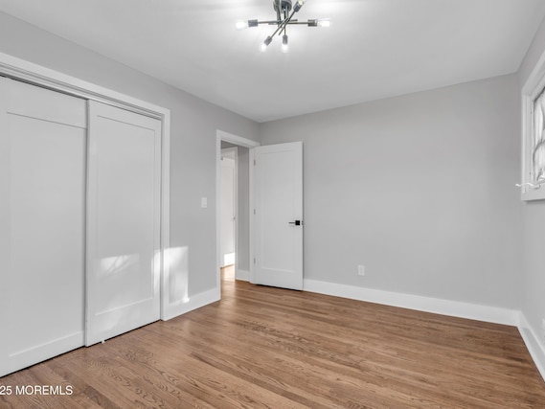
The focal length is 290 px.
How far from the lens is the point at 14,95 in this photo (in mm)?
2139

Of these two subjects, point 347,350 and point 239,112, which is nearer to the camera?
point 347,350

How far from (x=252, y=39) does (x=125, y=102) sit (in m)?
1.37

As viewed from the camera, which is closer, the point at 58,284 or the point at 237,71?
the point at 58,284

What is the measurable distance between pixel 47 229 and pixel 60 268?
34 centimetres

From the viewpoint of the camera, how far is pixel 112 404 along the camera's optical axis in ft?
5.85

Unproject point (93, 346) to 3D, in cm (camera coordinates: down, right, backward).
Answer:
(123, -154, -254)

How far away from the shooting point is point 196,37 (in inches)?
91.1

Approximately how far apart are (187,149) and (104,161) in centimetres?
93

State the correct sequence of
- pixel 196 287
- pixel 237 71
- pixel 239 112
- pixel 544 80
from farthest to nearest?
1. pixel 239 112
2. pixel 196 287
3. pixel 237 71
4. pixel 544 80

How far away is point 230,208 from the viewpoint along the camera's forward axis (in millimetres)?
6319

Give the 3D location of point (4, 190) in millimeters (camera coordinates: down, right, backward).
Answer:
(-101, -1874, -2083)

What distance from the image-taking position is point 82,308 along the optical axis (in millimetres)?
2527

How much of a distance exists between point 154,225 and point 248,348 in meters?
1.57

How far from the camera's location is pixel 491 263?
114 inches

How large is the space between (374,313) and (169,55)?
3.36 meters

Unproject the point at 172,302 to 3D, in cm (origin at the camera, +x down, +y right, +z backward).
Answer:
(107, -109, -320)

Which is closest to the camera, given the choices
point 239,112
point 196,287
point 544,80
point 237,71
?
point 544,80

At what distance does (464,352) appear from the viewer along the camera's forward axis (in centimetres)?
228

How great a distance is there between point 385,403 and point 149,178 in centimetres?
278

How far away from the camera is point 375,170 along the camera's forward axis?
11.8 ft

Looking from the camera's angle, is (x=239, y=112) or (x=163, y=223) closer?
(x=163, y=223)

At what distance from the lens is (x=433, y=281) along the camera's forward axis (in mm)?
3196
